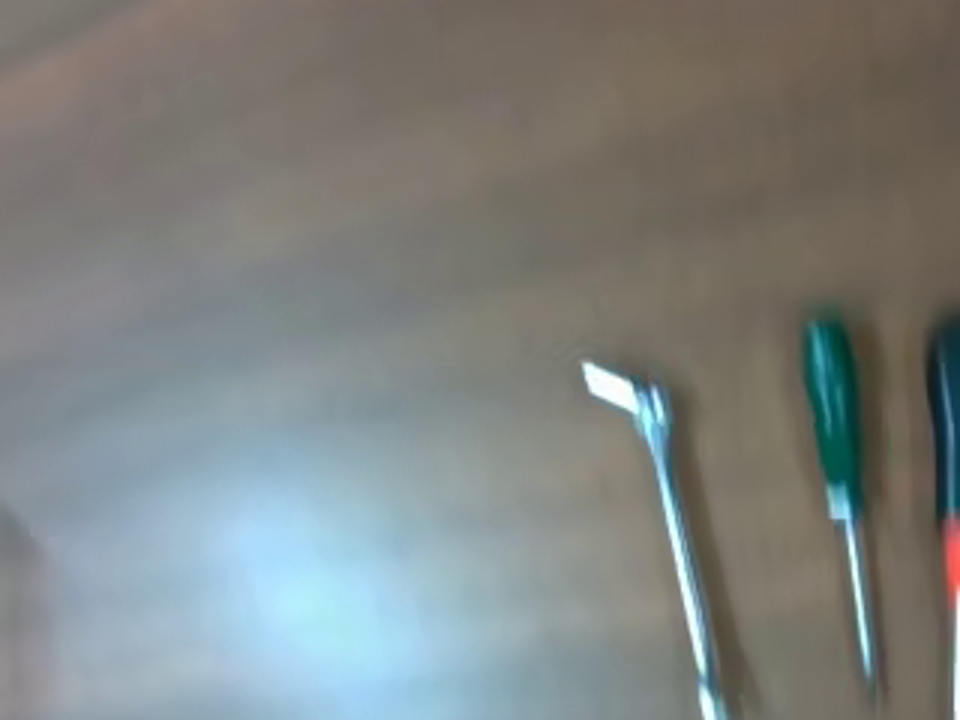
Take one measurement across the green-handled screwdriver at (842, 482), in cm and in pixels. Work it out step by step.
Real size ≈ 13.0 cm
Opposite edges: (824, 316), (865, 686)
Size in the image = √((865 − 824)² + (686 − 316)²) = 372 px
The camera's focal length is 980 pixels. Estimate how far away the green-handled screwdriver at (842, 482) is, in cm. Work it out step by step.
Distance = focal length × real size ÷ size in the image = 980 × 13.0 ÷ 372 = 34.2 cm
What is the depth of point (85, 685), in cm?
46.6
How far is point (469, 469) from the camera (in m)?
0.407
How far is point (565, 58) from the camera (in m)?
0.424
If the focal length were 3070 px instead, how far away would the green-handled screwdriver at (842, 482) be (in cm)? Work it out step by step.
Distance = focal length × real size ÷ size in the image = 3070 × 13.0 ÷ 372 = 107.3 cm
